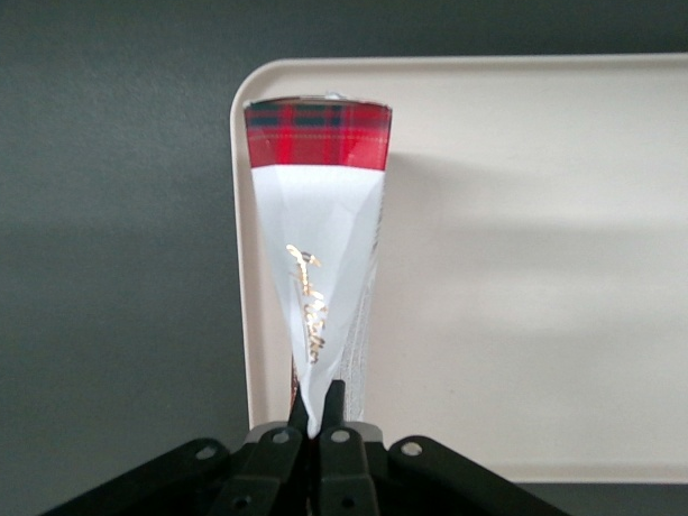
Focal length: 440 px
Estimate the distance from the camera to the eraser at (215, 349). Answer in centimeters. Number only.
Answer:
Can't see any eraser.
Pixel (678, 248) is how far from the camera, in centimeters? Number only.
Answer:
26.1
Can you see the cream-white tray? True or false?
Answer:
True.
Distance between pixel (10, 340) and pixel (470, 230) please
Answer in centimeters. Number only.
Answer:
31.0
